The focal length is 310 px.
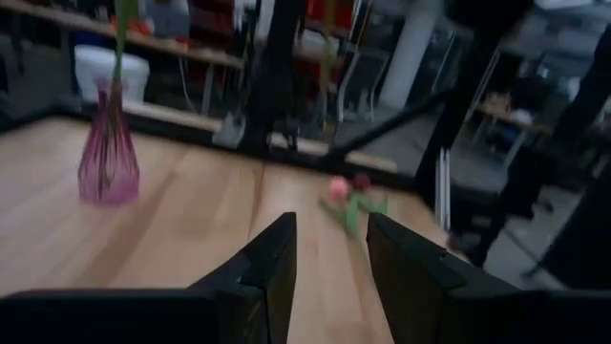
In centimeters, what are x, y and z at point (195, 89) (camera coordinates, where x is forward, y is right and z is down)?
(299.2, -109.0, -82.9)

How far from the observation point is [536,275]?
7.286ft

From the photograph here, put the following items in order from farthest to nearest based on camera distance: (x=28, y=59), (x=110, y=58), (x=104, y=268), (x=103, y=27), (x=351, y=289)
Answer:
(x=28, y=59) > (x=103, y=27) > (x=110, y=58) > (x=351, y=289) > (x=104, y=268)

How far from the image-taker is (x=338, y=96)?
9.866 ft

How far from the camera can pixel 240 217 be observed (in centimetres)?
42.6

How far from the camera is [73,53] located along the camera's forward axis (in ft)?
8.363

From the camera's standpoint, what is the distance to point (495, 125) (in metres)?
4.384

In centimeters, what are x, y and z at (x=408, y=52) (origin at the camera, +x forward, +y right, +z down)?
(445.1, 145.7, -177.4)

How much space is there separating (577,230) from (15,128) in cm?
287.6

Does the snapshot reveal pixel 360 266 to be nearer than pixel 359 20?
Yes

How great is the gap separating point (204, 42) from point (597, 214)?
3228mm

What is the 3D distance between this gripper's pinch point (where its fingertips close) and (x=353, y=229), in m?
0.365

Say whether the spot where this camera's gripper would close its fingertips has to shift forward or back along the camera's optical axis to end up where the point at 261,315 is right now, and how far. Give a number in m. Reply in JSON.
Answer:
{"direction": "back", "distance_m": 0.054}

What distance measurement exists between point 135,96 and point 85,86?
0.998ft

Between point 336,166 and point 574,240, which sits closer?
point 336,166

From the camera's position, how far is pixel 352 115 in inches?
124.19

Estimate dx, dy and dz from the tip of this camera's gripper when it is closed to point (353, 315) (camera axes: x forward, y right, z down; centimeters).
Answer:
(21.0, 3.8, 12.7)

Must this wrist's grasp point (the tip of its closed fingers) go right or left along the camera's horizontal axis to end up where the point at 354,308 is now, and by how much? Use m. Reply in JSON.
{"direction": "right", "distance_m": 0.040}

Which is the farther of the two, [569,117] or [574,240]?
[574,240]

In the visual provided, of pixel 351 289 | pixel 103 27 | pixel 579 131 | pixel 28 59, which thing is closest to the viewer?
pixel 351 289

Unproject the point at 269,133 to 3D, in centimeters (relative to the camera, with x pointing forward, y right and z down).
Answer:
(62.9, -7.7, -8.4)

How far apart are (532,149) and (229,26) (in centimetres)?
288.7

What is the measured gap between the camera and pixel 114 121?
14.12 inches

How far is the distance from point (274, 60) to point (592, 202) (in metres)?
2.482

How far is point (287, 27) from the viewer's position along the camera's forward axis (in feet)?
1.741

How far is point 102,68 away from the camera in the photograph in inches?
79.89

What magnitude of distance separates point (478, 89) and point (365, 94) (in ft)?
8.570
